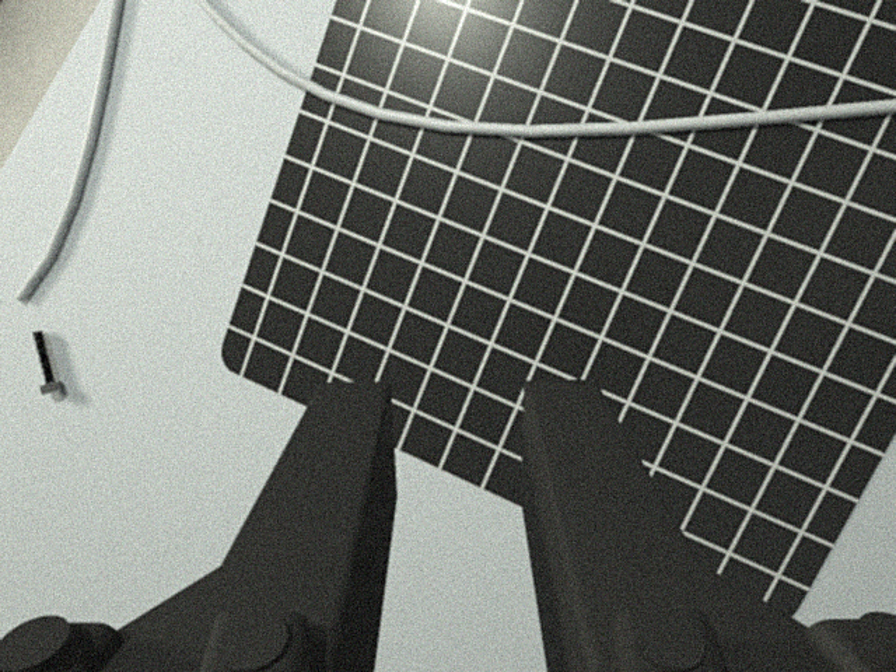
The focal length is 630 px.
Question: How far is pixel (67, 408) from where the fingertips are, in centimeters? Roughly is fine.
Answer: 33

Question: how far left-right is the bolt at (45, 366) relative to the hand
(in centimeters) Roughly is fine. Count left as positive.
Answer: 22

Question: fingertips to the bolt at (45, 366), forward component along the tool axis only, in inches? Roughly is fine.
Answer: 9

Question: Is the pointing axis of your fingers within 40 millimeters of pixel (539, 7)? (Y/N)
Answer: N

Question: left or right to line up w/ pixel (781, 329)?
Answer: right

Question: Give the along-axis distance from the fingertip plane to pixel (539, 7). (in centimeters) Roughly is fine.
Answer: 23

